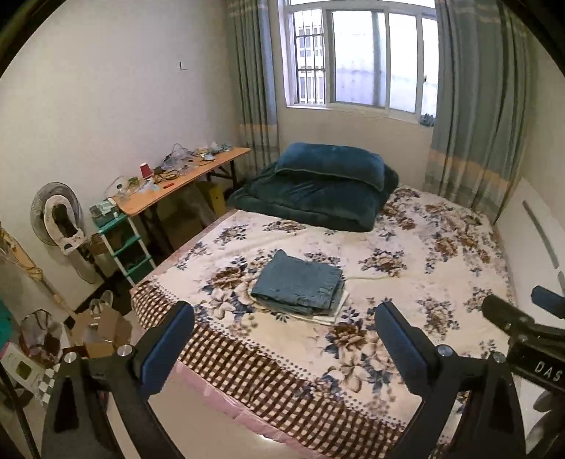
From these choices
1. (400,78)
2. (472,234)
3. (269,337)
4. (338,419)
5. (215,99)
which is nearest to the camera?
(338,419)

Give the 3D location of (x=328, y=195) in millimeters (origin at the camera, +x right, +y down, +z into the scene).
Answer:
(251, -183, 1196)

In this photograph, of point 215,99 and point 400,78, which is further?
point 215,99

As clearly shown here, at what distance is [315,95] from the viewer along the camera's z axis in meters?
1.956

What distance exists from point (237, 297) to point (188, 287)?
0.800 feet

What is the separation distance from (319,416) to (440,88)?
1.960 m

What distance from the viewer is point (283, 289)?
29.71 inches

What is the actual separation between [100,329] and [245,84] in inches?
93.33

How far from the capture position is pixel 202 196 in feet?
6.070

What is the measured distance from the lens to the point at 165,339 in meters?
0.090

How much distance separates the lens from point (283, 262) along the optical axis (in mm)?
859

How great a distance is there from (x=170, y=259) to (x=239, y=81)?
1.830 m

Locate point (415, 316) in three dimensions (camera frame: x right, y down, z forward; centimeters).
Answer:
(52.9, 33.9, 73.1)

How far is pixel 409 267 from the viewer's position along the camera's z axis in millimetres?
928

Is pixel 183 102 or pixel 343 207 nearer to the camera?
pixel 343 207

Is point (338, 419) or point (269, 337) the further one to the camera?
point (269, 337)

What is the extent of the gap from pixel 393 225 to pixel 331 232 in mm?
384

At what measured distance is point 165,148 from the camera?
1.672 meters

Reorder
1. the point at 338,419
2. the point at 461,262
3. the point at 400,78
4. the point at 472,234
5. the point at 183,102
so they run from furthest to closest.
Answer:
the point at 183,102 > the point at 400,78 > the point at 472,234 > the point at 461,262 > the point at 338,419

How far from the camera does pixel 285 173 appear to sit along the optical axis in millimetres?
1371

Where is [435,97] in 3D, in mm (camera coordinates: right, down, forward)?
(1239, -1097, 1279)

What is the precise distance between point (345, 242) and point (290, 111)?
5.138ft

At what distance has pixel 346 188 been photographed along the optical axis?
1.192 meters
